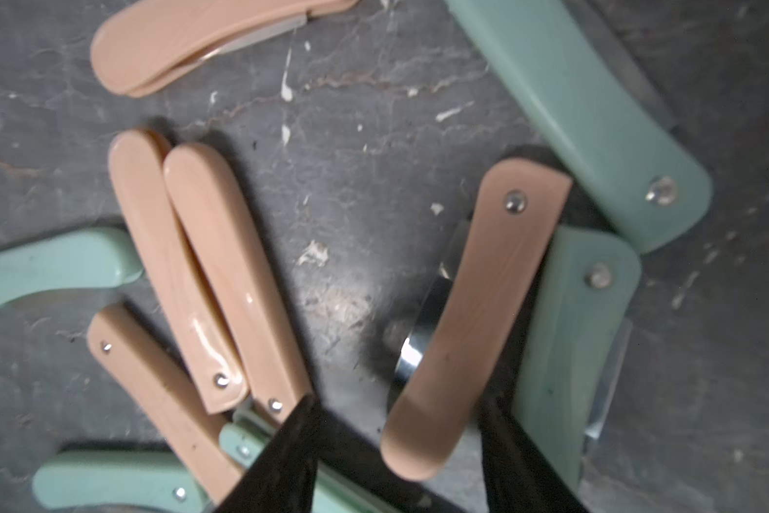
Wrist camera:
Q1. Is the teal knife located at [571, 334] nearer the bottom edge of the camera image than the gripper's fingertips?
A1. No.

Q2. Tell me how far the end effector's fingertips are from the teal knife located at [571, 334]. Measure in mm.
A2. Estimated at 50 millimetres.

